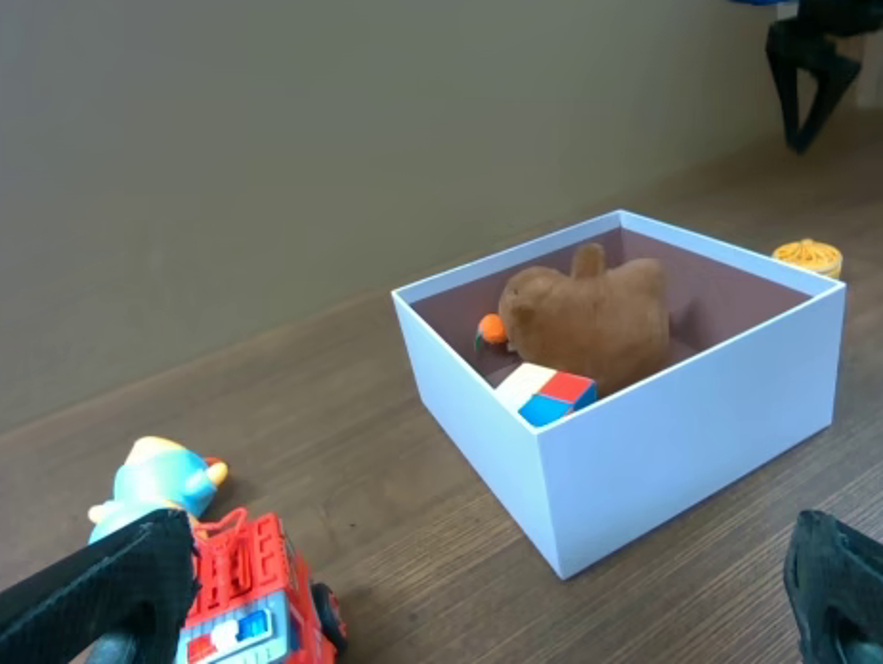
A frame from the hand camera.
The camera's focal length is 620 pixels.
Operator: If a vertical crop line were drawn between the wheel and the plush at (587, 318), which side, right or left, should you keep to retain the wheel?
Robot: left
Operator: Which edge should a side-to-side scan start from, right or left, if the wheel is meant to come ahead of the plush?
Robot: left
